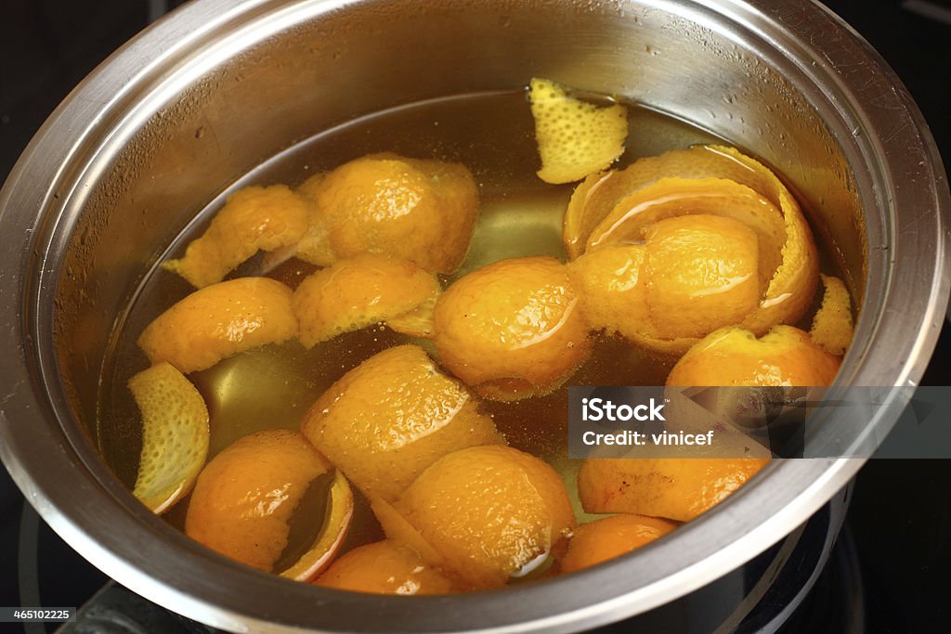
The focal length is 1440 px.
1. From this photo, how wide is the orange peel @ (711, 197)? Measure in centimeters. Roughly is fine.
About 7 cm, judging by the image.
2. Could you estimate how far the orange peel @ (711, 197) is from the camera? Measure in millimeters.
I'd say 405 mm.
